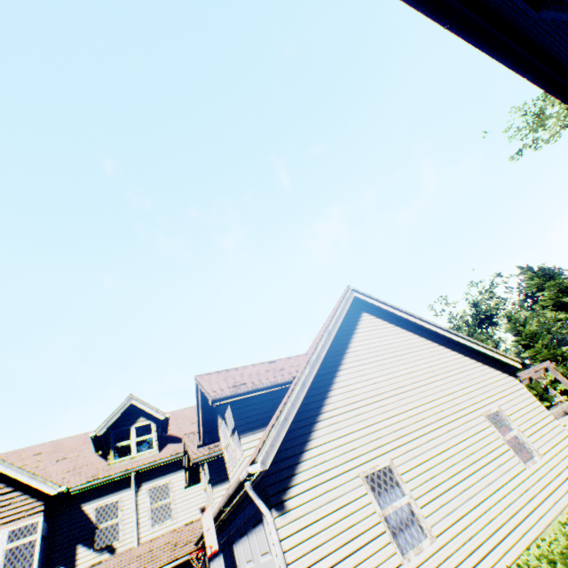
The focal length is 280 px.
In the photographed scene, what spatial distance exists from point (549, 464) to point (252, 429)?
856 centimetres

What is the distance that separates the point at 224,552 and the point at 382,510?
6131 mm

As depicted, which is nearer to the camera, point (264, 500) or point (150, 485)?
point (264, 500)

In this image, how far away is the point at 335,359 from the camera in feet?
28.0

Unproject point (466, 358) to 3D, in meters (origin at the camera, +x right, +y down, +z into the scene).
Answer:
(6.72, 2.76, 10.46)

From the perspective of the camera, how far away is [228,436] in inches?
332

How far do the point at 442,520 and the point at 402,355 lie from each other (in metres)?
4.39

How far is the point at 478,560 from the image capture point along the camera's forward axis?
582 centimetres

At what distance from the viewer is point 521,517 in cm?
675

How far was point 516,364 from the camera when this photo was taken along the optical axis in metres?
10.5

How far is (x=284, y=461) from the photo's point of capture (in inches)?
238

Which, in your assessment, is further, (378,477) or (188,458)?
(188,458)

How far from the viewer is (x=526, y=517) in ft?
22.3

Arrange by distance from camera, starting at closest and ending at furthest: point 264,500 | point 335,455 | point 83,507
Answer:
point 264,500 < point 335,455 < point 83,507

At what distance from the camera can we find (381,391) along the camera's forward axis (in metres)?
8.17

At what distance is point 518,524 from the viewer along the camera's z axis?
660cm

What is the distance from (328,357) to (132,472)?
11.1 meters

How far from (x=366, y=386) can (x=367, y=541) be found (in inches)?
135

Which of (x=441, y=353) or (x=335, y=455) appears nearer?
(x=335, y=455)

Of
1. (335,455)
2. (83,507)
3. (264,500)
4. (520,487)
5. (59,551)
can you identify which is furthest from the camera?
(83,507)

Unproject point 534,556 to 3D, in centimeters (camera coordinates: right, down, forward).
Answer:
(506, 549, 573)

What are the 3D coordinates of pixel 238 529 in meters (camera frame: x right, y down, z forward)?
(-1.22, 6.53, 7.55)

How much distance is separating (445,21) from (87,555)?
1866 centimetres
